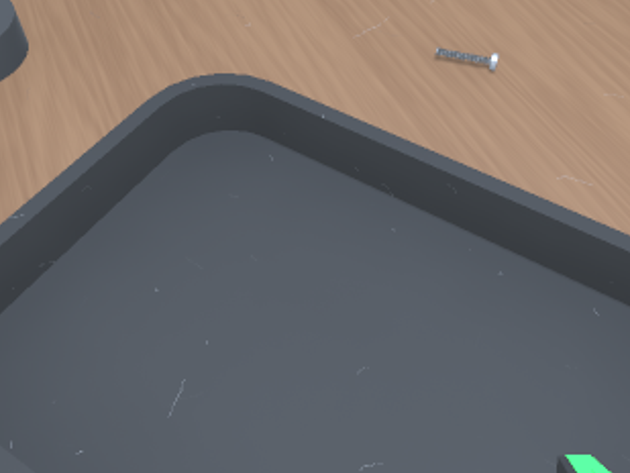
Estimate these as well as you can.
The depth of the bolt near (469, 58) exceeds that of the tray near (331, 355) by 8.4 cm.
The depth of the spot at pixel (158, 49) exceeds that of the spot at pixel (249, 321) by 8.6 cm.
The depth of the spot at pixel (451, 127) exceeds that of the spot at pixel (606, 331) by 5.9 cm.
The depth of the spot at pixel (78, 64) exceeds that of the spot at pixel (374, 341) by 8.4 cm.
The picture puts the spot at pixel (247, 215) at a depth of 24.1 cm.
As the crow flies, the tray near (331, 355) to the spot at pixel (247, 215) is 6.3 cm.
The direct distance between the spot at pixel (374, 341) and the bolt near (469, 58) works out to 15.0 cm.
